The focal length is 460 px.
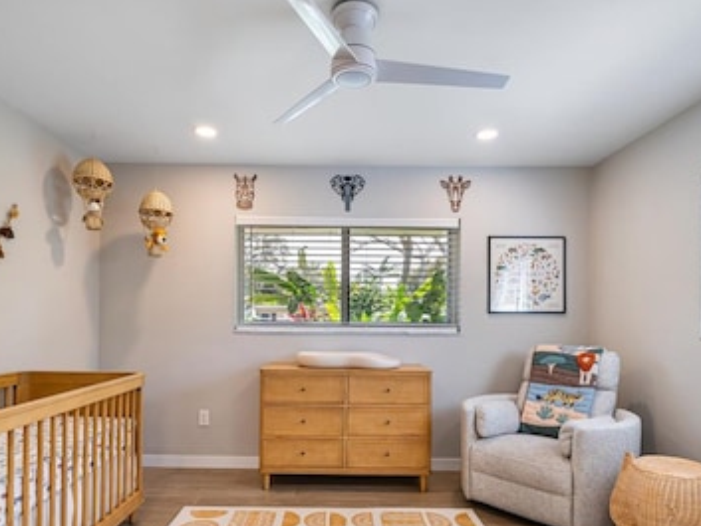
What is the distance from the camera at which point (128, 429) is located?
2395mm

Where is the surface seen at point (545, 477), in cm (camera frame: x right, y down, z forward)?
(106, 118, 239)

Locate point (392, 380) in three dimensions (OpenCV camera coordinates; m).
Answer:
(0.28, 0.83, 3.09)

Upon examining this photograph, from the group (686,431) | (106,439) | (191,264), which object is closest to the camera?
(106,439)

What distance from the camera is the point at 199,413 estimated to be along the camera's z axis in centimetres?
341

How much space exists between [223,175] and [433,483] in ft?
9.21

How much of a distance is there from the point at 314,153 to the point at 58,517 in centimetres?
267

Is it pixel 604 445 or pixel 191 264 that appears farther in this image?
pixel 191 264

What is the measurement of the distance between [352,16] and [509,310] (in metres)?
2.49

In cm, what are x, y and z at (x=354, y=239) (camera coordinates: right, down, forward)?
(2, -16, 372)

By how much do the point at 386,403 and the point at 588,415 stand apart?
127 cm

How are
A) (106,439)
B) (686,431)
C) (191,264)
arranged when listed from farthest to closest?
(191,264) > (686,431) > (106,439)

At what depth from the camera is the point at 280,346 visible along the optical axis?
3.52 metres

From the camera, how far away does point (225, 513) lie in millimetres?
2535

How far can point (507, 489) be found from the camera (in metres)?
2.55

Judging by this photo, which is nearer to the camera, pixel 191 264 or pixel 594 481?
pixel 594 481

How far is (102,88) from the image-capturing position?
8.31 feet

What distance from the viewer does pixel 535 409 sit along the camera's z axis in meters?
2.94

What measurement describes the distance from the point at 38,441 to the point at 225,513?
1.26 metres

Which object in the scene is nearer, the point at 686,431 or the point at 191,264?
the point at 686,431

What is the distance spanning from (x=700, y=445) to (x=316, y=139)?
9.48 ft

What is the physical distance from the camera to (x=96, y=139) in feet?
10.6

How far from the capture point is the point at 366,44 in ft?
6.34
